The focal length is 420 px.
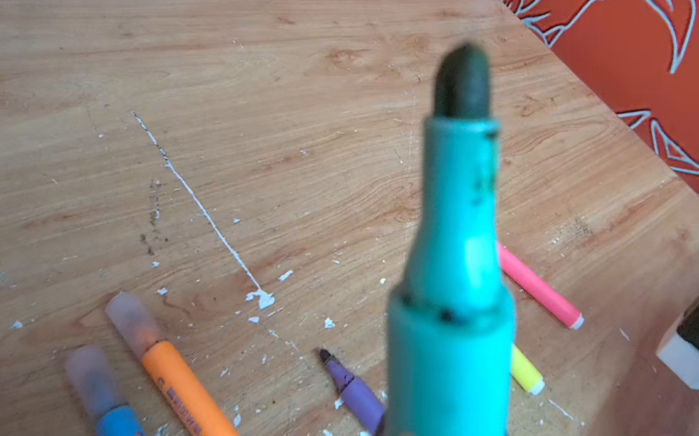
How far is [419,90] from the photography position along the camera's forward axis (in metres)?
0.460

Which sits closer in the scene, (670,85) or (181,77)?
(181,77)

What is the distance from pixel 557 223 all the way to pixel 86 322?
373mm

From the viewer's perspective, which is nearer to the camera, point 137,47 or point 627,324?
point 627,324

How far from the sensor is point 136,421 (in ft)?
0.786

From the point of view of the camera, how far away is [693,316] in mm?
206

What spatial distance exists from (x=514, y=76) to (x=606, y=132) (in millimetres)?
145

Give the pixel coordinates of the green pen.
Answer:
[446, 351]

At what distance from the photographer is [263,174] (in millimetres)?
349

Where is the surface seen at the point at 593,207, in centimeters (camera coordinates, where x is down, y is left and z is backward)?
(-1.0, -26.6, -42.0)

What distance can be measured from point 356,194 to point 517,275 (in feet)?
0.488

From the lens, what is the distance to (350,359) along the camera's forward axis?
282mm

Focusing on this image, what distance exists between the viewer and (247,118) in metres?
0.378

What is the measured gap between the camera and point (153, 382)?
0.258m

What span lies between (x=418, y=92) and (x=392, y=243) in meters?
0.197

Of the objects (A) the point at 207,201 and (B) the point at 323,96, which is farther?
(B) the point at 323,96

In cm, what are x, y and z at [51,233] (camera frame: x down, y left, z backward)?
(0.7, 17.2, -29.2)

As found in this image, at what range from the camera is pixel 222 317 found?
28.2 cm
